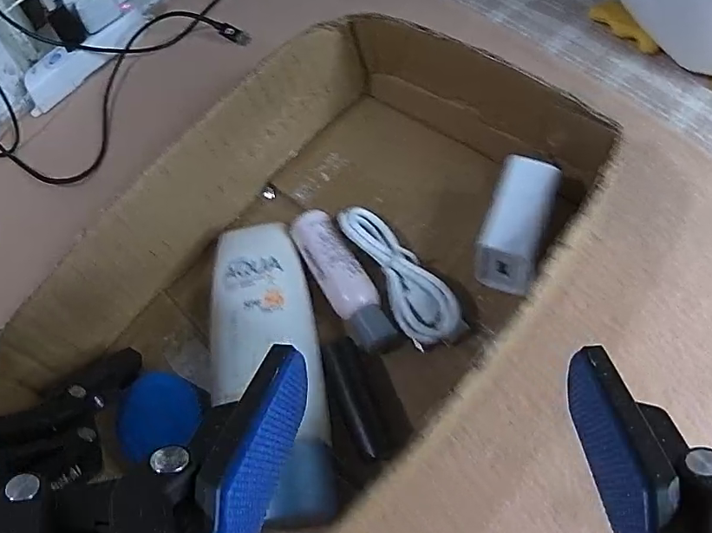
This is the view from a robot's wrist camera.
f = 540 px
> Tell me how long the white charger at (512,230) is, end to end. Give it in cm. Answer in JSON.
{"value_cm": 5.7}
